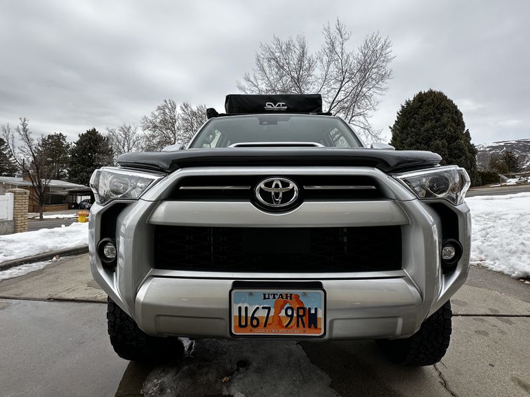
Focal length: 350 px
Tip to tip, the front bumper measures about 1.5 meters.
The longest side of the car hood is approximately 1.4 meters.
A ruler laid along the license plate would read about 0.4 meters.
